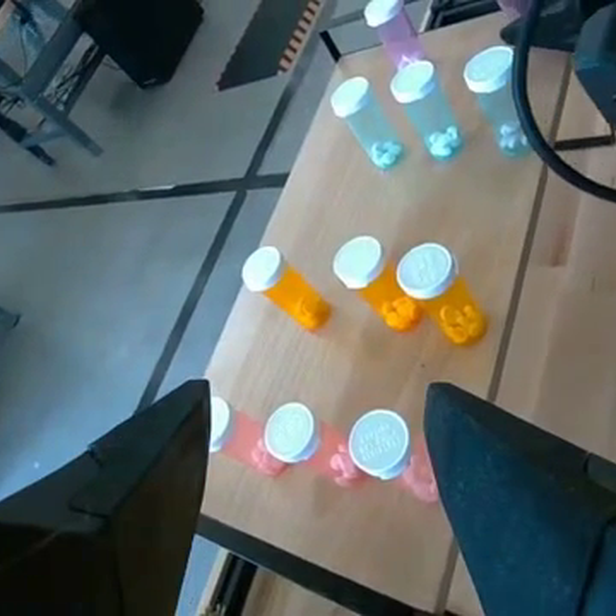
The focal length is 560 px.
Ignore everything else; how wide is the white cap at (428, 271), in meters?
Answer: Approximately 0.027 m
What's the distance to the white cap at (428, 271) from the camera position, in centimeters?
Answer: Approximately 25.3 cm
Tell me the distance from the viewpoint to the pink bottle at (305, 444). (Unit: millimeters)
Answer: Approximately 245 mm
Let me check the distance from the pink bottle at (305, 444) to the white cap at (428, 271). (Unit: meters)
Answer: Approximately 0.096 m
